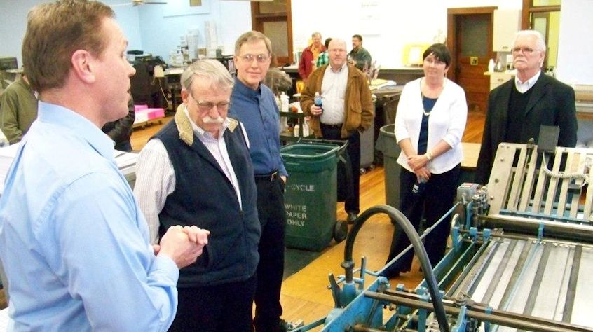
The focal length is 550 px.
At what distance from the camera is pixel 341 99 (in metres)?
4.46

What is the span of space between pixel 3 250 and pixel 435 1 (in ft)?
29.3

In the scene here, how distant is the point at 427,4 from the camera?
909cm

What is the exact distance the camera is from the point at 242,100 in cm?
268

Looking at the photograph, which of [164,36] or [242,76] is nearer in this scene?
[242,76]

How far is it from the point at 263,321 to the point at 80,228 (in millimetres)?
1993

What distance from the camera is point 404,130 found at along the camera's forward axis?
11.1ft

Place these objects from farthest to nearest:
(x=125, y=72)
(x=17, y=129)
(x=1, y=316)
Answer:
1. (x=17, y=129)
2. (x=1, y=316)
3. (x=125, y=72)

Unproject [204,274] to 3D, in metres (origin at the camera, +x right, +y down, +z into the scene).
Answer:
(-0.32, 0.38, 1.93)

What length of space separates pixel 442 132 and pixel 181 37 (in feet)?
31.9

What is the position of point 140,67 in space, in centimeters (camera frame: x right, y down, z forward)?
(-289, -182, 1018)

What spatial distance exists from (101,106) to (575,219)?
79.9 inches

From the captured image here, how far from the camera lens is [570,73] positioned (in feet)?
19.8

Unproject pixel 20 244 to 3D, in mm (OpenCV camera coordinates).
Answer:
(-507, 145, 1011)

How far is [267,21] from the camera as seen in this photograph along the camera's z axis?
11.1 meters

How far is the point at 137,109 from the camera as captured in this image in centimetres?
933

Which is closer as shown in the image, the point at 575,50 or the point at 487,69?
the point at 575,50

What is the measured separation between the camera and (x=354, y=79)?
4.45 meters

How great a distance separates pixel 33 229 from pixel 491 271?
5.09 ft

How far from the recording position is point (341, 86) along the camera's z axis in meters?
4.46

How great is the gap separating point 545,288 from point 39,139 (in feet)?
5.32

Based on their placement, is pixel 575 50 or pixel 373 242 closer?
pixel 373 242

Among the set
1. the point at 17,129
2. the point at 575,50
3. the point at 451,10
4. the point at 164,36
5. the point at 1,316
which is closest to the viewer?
the point at 1,316
